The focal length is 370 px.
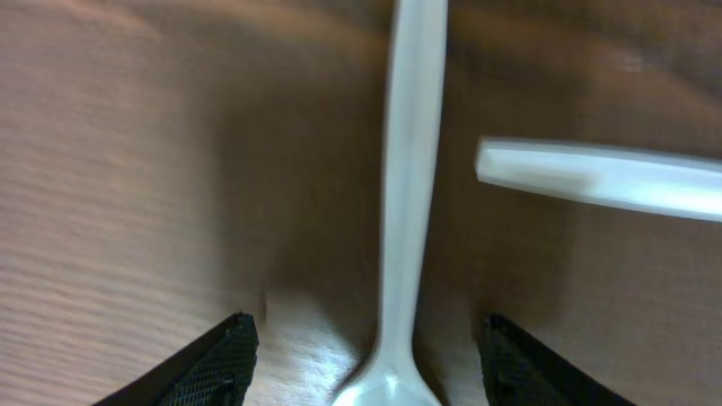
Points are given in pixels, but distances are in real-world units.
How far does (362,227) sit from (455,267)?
0.026m

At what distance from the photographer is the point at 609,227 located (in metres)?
0.090

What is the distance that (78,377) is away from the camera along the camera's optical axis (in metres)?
0.113

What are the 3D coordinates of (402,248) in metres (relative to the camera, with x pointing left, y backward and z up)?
(-0.010, -0.094, -0.011)

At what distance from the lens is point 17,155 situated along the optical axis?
10.0cm

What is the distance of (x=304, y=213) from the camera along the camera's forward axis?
96 mm

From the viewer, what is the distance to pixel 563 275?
0.093 m

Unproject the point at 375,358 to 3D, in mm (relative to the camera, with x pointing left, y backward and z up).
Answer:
(-3, -99, -42)

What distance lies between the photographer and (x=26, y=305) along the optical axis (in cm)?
10.9

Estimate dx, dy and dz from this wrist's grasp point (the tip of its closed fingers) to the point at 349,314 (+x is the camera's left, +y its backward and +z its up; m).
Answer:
(0.003, -0.005, 0.003)

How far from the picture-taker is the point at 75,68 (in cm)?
9.4

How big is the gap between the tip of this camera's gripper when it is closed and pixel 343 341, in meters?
0.010

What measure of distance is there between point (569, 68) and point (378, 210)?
0.182 feet

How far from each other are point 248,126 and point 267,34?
23mm

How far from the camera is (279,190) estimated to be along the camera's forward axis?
0.313ft

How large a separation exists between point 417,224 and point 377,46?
4.4 centimetres

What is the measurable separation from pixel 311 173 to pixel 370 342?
1.94 inches

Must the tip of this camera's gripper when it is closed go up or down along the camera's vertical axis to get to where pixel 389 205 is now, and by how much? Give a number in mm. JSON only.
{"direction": "up", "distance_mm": 33}

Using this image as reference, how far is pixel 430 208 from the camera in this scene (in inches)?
3.65

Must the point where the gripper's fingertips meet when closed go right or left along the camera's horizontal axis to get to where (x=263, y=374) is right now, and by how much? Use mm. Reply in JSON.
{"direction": "left", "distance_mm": 28}

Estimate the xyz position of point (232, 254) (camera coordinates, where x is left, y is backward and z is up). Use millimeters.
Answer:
(36, -100, -14)

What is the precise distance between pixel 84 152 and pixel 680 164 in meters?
0.150
